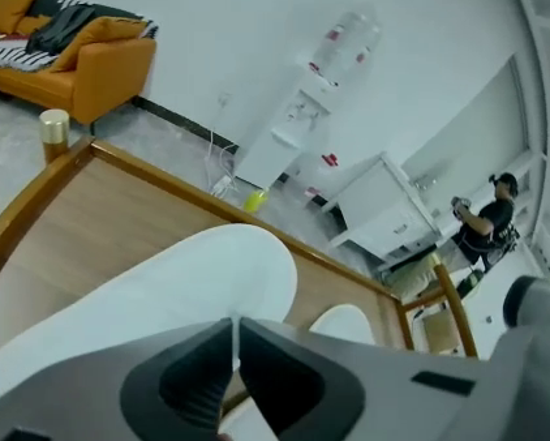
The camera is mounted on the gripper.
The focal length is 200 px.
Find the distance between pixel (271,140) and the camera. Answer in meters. ~1.19m
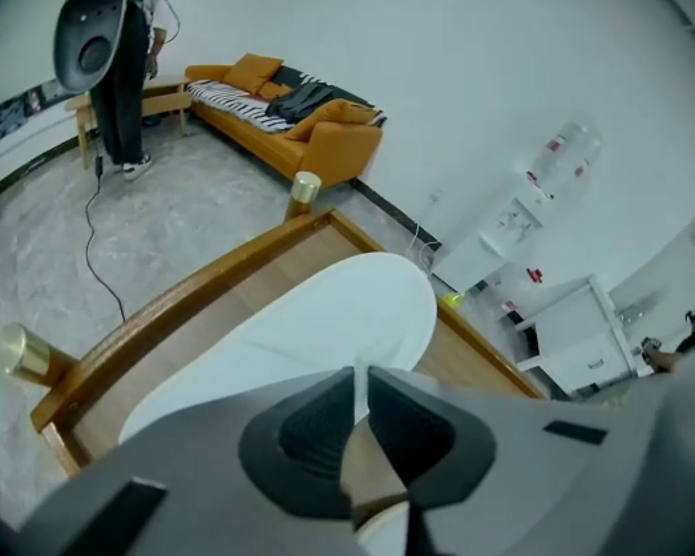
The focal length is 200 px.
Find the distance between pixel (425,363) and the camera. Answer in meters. ~0.17m
